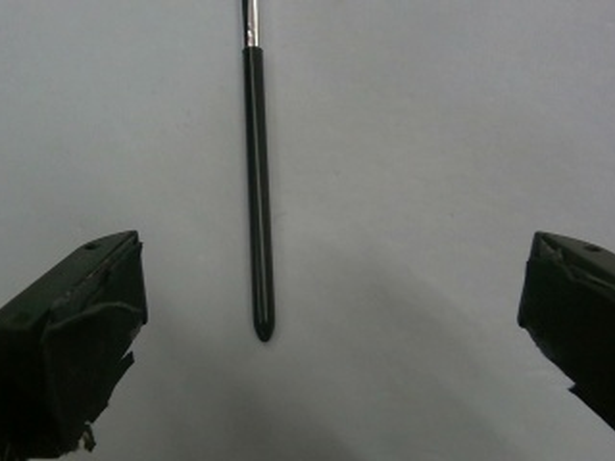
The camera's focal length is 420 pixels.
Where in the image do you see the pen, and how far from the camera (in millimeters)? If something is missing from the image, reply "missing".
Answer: 258,183, 145 millimeters
